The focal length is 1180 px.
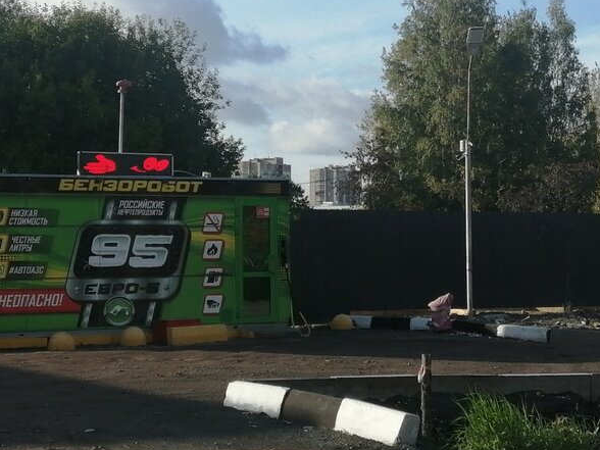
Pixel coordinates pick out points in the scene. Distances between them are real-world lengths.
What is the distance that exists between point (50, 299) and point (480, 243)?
37.3 ft

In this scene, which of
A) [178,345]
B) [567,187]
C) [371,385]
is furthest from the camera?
[567,187]

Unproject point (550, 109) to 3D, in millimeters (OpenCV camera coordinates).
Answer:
(11626, -5356, 54981)

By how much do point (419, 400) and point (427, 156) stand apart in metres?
39.2

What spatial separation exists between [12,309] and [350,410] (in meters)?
8.57

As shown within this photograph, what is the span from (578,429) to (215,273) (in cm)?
924

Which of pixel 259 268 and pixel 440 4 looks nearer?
pixel 259 268

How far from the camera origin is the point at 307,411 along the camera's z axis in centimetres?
1231

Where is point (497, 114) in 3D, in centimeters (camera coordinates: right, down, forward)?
(863, -482, 5174)

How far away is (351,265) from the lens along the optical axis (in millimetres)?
25568

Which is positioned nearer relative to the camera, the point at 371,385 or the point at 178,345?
the point at 371,385

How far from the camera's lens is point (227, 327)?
67.1ft

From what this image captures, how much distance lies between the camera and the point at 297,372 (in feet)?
52.0

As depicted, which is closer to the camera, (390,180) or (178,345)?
(178,345)

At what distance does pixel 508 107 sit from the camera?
52.2m

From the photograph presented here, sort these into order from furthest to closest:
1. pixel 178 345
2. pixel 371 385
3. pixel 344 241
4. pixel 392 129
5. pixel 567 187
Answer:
1. pixel 392 129
2. pixel 567 187
3. pixel 344 241
4. pixel 178 345
5. pixel 371 385

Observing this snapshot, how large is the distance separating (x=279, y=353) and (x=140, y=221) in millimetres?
3452

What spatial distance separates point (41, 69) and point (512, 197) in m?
18.6

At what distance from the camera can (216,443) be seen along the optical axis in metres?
11.5

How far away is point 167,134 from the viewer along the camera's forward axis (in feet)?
141

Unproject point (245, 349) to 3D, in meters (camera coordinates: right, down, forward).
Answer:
(-0.87, 1.98, 18.88)

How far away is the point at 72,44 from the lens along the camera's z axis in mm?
41282

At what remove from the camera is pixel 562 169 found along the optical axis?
46302mm
